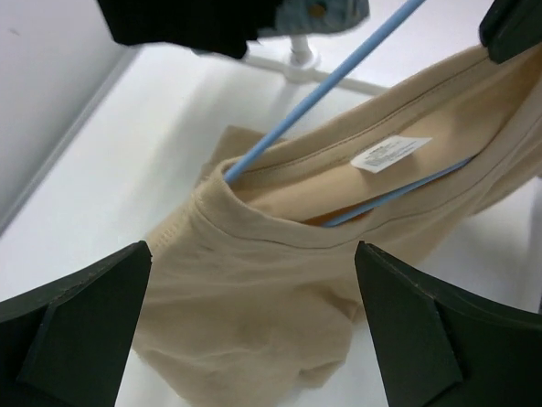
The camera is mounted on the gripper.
Question: How far from the camera would you say the label @ [391, 154] is? Use a full sentence.
Answer: The label @ [391, 154] has a depth from the camera of 0.17 meters.

Question: How far from the camera would you say the t-shirt @ [247, 299] is? Use a full sentence.
Answer: The t-shirt @ [247, 299] has a depth from the camera of 0.23 meters.

Question: How far from the camera would you say the point at [223, 254] is? Use a full sentence.
Answer: The point at [223, 254] has a depth from the camera of 0.17 meters.

Question: How far from the camera would you say the point at [217, 332] is? Use a full sentence.
Answer: The point at [217, 332] has a depth from the camera of 0.23 meters.

Question: How far from the camera would you say the point at [131, 337] is? Use a full sentence.
Answer: The point at [131, 337] has a depth from the camera of 0.13 meters.

Question: How far from the camera would you say the point at [158, 170] is? Use a full sentence.
Answer: The point at [158, 170] has a depth from the camera of 0.54 meters.

